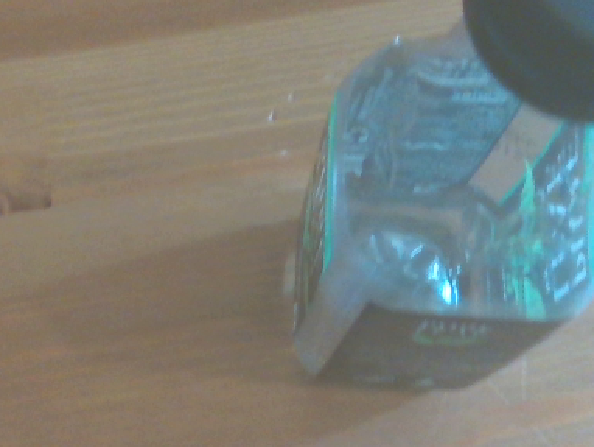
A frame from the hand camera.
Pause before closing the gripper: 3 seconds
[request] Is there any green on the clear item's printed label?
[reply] Yes, there are green markings on it.
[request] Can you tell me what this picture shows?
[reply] A blurry close-up of a clear plastic container with dark and green printing on a wooden surface, with a dark rounded shape at the top right corner.
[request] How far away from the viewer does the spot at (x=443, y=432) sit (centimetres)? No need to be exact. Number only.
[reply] 31
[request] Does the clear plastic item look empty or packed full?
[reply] It looks mostly empty, since you can see through its clear plastic.
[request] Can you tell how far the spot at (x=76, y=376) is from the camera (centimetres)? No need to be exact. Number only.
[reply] 31
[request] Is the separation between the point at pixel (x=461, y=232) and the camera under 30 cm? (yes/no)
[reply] Yes.
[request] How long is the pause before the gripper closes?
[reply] 3 seconds
